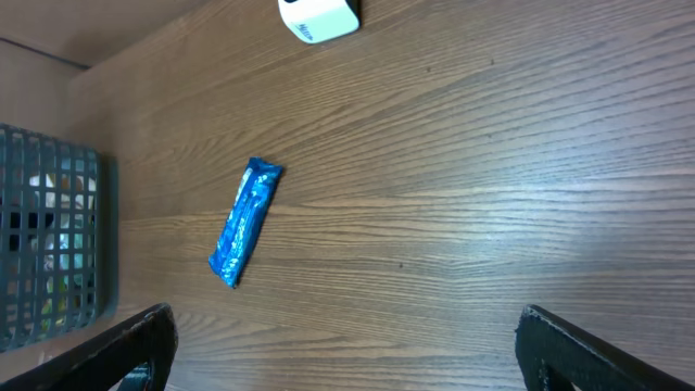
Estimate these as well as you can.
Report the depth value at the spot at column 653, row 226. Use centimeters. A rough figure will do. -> Close to 28 centimeters.
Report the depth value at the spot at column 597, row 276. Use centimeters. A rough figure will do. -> That's 30 centimeters.
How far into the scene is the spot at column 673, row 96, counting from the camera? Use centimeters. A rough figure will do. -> It's 28 centimeters away.
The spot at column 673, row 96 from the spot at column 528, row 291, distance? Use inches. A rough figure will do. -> It comes to 8 inches.
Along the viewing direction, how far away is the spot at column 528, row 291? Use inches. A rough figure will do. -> Around 13 inches.
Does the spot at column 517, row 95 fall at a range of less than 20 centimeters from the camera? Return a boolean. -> False
